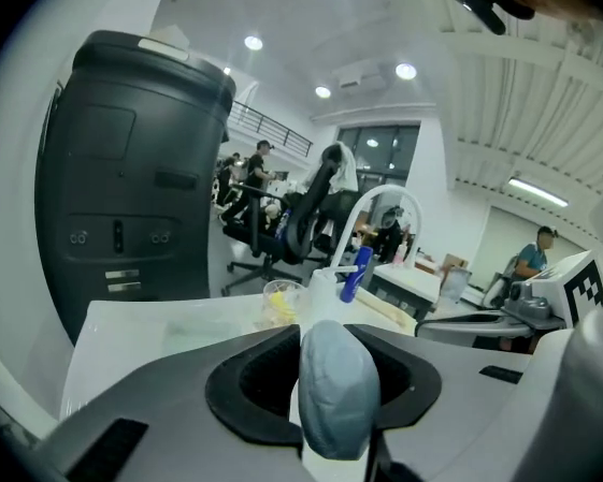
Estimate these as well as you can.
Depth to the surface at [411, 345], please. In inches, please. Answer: 2.3 in.
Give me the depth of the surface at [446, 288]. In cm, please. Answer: 288.3 cm.
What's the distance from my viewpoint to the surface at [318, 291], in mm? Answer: 336 mm.
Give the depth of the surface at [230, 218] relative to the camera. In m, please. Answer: 1.048 m.
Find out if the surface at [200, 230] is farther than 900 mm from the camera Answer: No.
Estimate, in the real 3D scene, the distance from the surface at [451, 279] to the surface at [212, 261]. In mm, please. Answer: 4561 mm.
